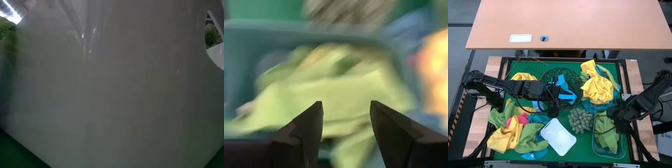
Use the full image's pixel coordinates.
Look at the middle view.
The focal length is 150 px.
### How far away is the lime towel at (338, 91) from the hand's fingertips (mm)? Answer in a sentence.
From the fingertips, the distance to the lime towel at (338, 91) comes to 76 mm.

